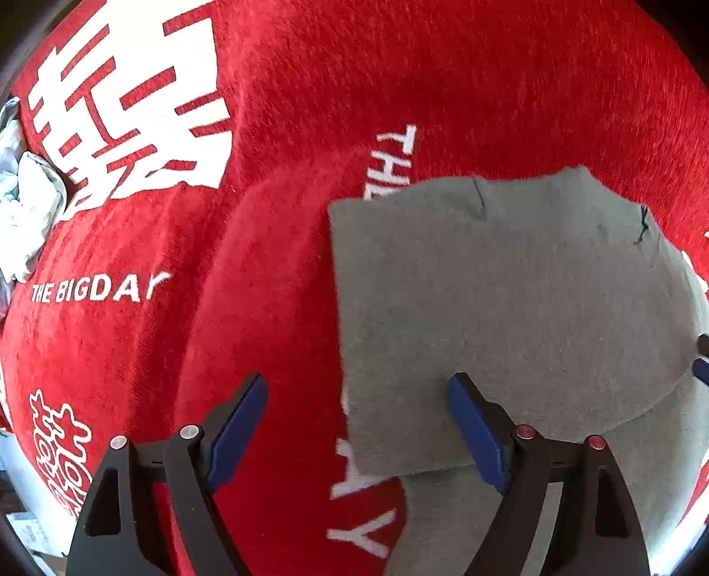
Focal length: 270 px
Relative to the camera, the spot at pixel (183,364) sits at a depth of 6.6in.
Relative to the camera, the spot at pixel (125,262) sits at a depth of 7.1in.
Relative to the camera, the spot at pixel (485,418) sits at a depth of 3.2in.
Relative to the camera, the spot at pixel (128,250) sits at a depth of 7.3in.
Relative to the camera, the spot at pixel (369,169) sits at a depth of 7.6in.
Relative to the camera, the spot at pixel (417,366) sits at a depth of 4.9in.
